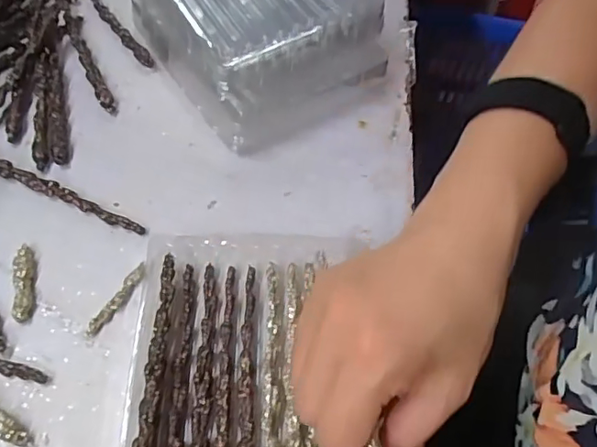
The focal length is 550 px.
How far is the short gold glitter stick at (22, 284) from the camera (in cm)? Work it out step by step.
Endpoints: (25, 244), (24, 323)
Physical size ≈ 4.9 cm
Size in pixels = √((25 − 24)² + (323 − 244)²) = 79 px
Distance = focal length × physical size / size in pixels = 550 × 4.9 / 79 = 34.1 cm
